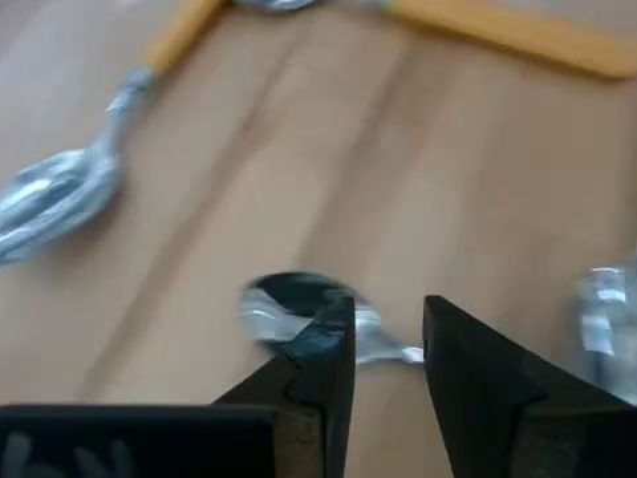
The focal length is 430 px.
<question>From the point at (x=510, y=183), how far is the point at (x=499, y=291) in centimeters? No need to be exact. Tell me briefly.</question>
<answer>Looks like 4cm.</answer>
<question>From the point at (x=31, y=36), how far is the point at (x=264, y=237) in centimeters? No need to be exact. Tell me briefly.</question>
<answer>Looks like 18cm.</answer>
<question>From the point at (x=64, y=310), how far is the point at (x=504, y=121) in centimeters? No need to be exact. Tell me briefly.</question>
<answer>Looks like 18cm.</answer>
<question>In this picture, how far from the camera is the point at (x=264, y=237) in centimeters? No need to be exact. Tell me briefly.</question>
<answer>16cm, roughly.</answer>
